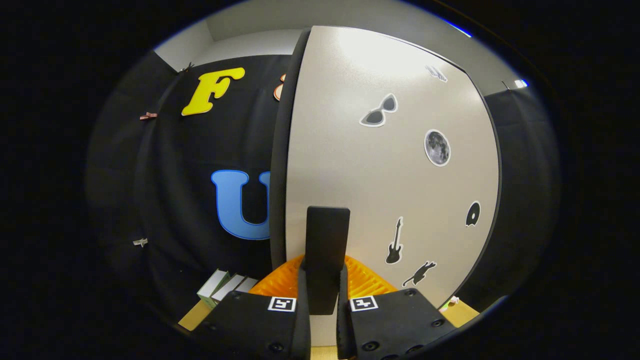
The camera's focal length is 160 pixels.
What distance separates the point at (197, 196) from the camera? I need it in inches.
Answer:
20.6 inches
What distance separates the dark door handle seen at (328, 250) from the camera? I need it in inches.
Answer:
4.3 inches
What distance separates the boxes seen at (225, 287) from the camera? I need it in inches.
Answer:
12.1 inches
What distance separates the point at (228, 112) from the camera? I need it in inches.
Answer:
21.4 inches
What distance separates the point at (308, 75) from the camera? I need it in inches.
Answer:
5.3 inches
What distance separates the point at (439, 224) from the camera? I need it in inches.
Answer:
6.0 inches
Camera-to-point at (302, 127) range? I need it in inches.
Answer:
5.4 inches
From where this photo was taken, how far away is the point at (301, 287)? I need it in inches.
Answer:
3.3 inches
